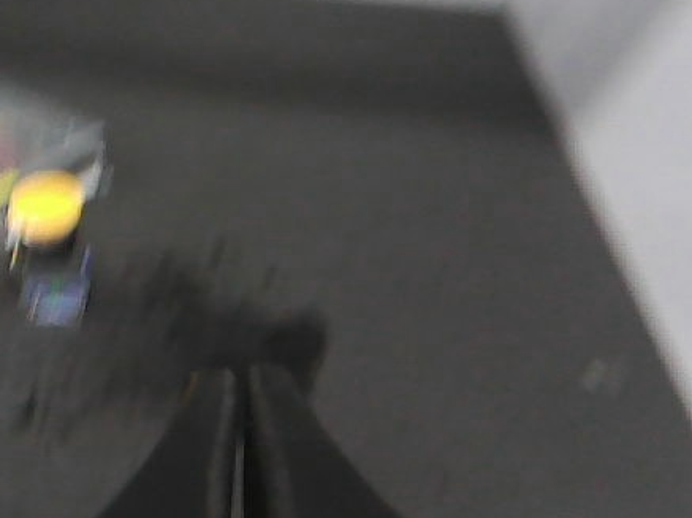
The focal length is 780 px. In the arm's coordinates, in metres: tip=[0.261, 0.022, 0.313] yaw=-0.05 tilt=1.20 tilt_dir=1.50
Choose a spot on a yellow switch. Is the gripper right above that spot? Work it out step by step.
Yellow switch: pixel (48, 239)
Going straight down, the gripper lands: below the image
Gap right in the image: about -0.087 m
Gap up in the image: about 0.235 m
Image right, in the arm's axes = (cos(yaw), sin(yaw)) = (cos(-0.05), sin(-0.05)) = (0.999, -0.050)
Image up, in the arm's axes = (-sin(yaw), cos(yaw)) = (0.050, 0.999)
Move = gap right * image right + gap up * image up = -0.087 * (0.999, -0.050) + 0.235 * (0.050, 0.999) = (-0.075, 0.239) m
Goal = tip + move = (0.261, 0.022) + (-0.075, 0.239) = (0.186, 0.261) m
Distance to move = sqrt((-0.075)^2 + 0.239^2) = 0.250 m
Lined up (within 0.02 m)? 0.250 >= 0.02, so no
